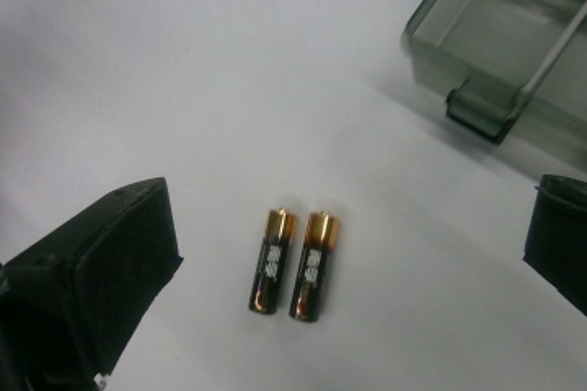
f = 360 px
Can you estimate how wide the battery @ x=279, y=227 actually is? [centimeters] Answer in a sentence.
The true width of the battery @ x=279, y=227 is 1.2 centimeters.
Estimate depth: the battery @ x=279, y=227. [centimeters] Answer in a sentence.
The camera is separated from the battery @ x=279, y=227 by 16.9 centimeters.
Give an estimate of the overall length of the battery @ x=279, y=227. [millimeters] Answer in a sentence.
The object referred to as the battery @ x=279, y=227 is roughly 49 millimeters long.
